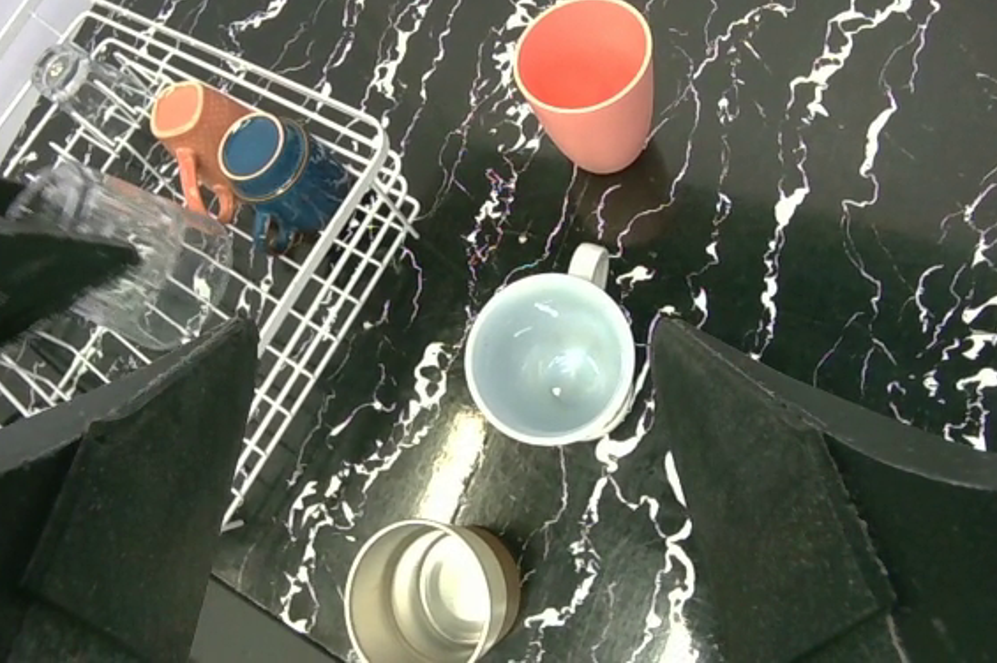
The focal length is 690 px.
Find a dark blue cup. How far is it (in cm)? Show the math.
Position in the image: (279, 168)
Edge pixels: (254, 113), (312, 229)
Size in the image = sqrt((312 - 254)^2 + (229 - 113)^2) = 130 px
True size: about 9.0 cm
Distance from the camera = focal length * true size / size in the image = 690 * 9.0 / 130 = 47.8 cm
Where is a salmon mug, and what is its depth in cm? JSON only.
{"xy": [584, 53], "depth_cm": 42.7}
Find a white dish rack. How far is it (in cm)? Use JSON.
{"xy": [23, 371], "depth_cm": 58.1}
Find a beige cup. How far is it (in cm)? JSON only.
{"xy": [431, 596], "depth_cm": 40.1}
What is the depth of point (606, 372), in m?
0.399
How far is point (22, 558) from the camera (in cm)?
7.0
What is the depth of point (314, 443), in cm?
47.6
